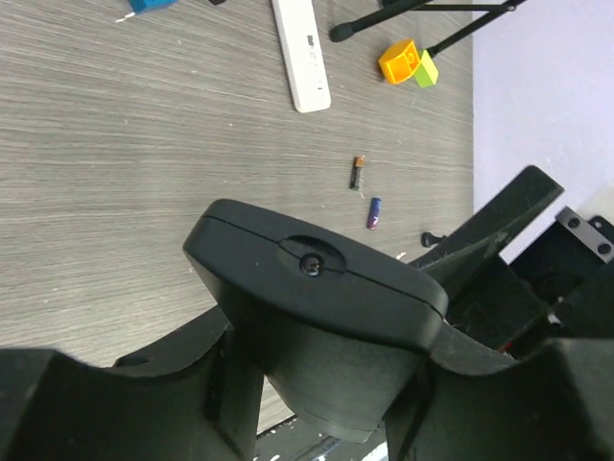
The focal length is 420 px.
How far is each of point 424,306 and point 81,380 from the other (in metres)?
0.05

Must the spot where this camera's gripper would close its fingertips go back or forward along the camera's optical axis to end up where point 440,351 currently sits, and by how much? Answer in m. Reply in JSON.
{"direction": "back", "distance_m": 0.072}

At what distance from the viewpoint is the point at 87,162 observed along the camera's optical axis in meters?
0.30

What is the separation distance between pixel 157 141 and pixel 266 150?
0.371ft

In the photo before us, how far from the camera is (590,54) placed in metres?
0.67

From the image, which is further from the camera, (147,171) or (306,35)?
(306,35)

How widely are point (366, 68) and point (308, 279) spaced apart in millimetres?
520

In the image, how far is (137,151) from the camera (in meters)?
0.33

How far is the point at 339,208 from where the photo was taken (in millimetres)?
503

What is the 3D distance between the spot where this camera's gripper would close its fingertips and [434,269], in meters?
0.07

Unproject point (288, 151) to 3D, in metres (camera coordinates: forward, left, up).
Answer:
(0.439, 0.019, 0.083)

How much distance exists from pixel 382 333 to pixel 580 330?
0.567ft

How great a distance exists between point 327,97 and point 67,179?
0.893 ft

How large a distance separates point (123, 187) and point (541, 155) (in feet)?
2.34

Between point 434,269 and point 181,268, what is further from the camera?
point 181,268

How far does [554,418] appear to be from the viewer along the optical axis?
3.5cm

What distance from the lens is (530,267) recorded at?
8.84 inches

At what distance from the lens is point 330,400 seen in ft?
0.34

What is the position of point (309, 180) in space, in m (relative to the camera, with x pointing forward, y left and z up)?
(0.465, -0.003, 0.056)

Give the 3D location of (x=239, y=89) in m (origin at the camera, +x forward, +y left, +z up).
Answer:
(0.393, 0.063, 0.132)

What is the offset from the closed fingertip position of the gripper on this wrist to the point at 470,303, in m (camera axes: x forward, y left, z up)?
(0.074, -0.086, -0.021)

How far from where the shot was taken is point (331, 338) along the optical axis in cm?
7.0

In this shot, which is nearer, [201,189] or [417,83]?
[201,189]

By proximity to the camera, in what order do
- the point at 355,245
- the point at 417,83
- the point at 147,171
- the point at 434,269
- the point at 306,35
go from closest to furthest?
1. the point at 355,245
2. the point at 434,269
3. the point at 147,171
4. the point at 306,35
5. the point at 417,83

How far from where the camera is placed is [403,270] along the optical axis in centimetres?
7.3

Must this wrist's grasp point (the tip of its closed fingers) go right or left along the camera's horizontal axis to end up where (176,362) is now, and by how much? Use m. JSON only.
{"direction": "left", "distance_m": 0.027}

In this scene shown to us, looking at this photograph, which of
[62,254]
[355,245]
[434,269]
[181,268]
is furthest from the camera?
[181,268]
